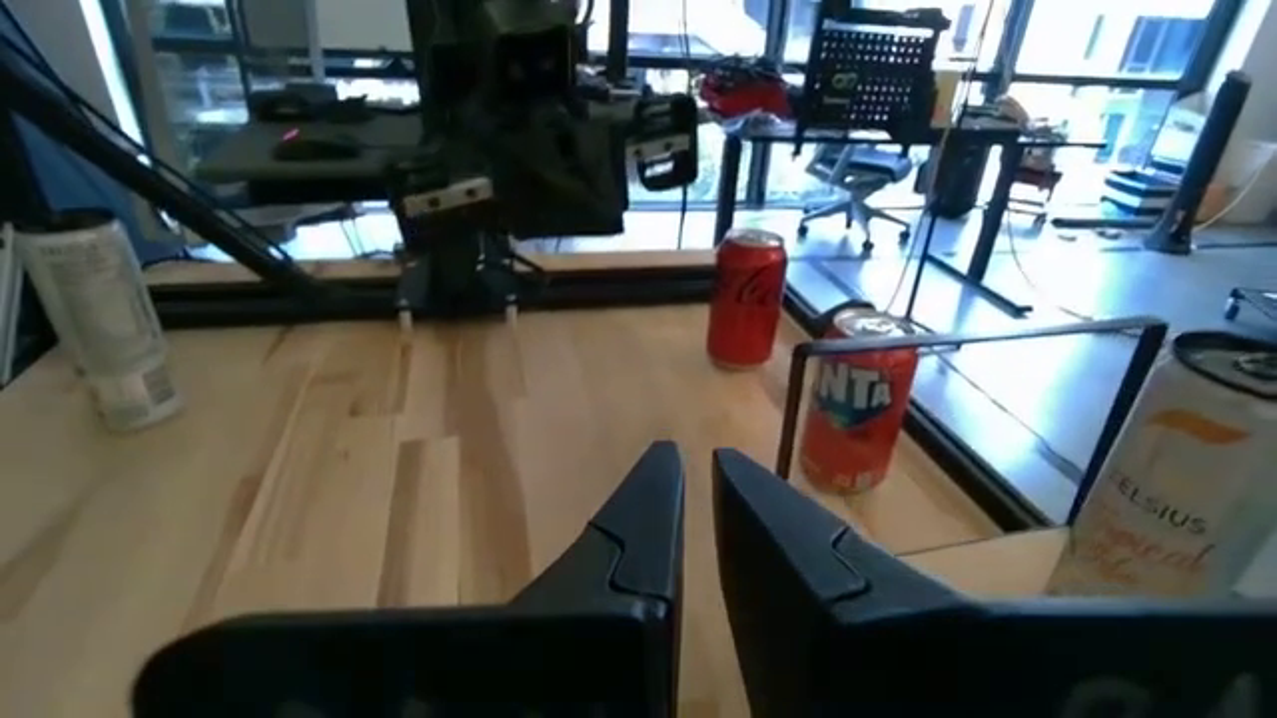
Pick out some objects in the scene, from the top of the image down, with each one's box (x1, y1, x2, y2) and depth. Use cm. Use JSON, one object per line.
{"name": "black office chair", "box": [798, 144, 914, 251], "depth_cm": 364.7}
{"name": "white Celsius can", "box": [14, 209, 182, 431], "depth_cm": 42.3}
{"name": "red soda can", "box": [706, 229, 786, 369], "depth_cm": 57.2}
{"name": "red soda can", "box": [800, 305, 918, 493], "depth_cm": 43.9}
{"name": "black wire frame", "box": [774, 317, 1169, 531], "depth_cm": 44.1}
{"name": "white Celsius can", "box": [1048, 333, 1277, 596], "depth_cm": 24.0}

